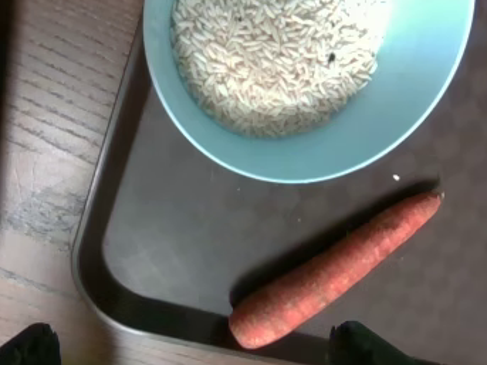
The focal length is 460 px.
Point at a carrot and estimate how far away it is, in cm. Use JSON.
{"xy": [280, 306], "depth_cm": 24.2}
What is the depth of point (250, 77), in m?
0.195
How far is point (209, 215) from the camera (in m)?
0.243
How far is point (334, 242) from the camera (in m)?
0.257
